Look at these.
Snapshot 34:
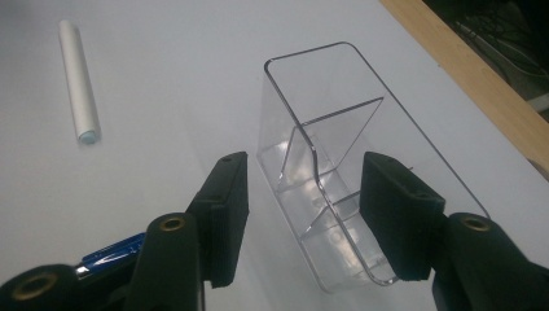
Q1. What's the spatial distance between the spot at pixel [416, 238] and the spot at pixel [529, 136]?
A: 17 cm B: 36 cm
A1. B

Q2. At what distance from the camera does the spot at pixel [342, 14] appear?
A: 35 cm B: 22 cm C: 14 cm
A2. A

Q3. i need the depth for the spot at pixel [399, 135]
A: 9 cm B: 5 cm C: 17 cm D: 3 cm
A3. C

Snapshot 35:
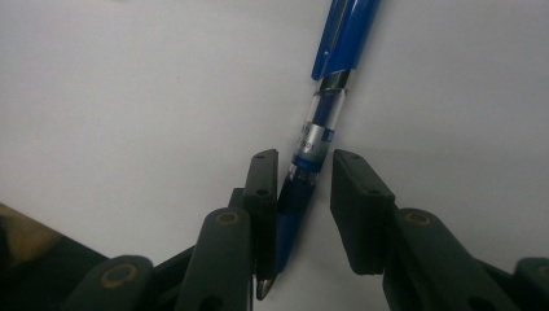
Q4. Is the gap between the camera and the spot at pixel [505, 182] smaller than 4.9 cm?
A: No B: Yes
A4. A

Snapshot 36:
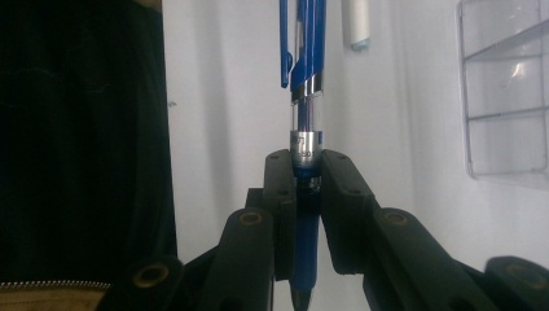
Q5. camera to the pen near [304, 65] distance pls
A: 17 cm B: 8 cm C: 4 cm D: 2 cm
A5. B

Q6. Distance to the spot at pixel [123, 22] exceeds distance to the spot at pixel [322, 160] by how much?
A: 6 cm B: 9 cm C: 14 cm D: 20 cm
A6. C

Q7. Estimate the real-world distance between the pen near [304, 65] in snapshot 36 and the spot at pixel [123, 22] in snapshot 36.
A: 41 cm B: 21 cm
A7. B

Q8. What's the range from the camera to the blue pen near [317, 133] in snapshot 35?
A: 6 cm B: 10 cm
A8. B

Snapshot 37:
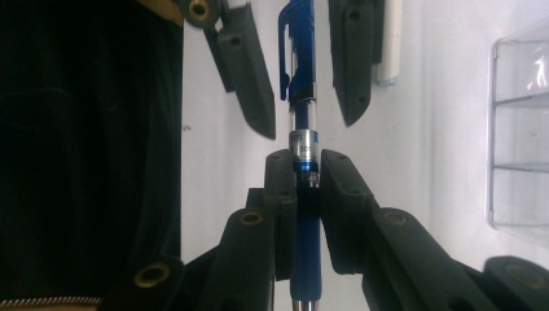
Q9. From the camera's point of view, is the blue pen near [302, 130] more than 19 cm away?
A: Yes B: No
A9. B

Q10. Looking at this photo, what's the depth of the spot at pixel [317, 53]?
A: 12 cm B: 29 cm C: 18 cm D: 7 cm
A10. C

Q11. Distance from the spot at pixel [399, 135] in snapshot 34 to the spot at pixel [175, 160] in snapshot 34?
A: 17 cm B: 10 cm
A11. A

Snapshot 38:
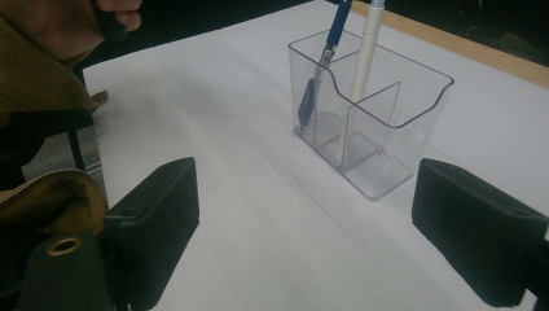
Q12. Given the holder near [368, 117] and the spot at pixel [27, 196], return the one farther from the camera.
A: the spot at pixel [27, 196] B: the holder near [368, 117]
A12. A

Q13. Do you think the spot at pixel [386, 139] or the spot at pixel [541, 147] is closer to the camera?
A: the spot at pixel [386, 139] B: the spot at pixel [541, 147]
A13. A

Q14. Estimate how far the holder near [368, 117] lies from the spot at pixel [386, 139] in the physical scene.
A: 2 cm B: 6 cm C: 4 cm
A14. A

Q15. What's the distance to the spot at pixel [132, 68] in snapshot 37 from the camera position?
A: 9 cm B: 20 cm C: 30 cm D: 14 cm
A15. B

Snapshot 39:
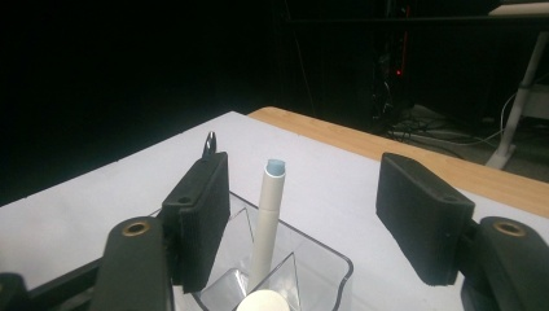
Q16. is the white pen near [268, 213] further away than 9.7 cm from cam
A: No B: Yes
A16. B

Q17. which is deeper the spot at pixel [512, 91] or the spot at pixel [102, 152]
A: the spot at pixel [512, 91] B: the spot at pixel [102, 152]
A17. A

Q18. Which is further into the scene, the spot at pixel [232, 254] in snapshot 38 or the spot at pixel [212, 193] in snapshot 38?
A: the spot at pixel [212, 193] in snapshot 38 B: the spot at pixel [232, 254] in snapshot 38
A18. A

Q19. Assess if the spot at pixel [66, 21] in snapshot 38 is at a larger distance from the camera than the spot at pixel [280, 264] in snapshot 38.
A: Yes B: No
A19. A

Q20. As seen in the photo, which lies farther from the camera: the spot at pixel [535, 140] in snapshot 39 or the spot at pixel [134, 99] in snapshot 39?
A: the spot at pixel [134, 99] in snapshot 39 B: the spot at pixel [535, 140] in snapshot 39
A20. B

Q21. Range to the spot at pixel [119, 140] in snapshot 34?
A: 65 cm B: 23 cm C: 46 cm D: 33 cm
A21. B

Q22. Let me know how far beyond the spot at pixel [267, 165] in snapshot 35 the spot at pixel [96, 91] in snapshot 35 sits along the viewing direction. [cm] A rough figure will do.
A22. 5 cm

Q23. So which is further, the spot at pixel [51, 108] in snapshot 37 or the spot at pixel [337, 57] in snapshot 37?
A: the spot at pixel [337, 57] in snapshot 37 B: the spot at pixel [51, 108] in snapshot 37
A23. B

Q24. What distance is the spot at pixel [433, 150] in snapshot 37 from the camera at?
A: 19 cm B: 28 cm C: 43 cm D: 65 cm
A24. A

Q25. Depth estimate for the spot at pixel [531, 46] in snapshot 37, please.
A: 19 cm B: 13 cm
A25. A

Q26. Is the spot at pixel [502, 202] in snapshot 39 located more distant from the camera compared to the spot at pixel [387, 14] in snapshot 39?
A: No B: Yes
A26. A

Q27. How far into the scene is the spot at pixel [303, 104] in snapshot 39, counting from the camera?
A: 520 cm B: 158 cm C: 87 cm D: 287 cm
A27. B

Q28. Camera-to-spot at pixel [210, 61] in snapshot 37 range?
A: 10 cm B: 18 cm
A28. B

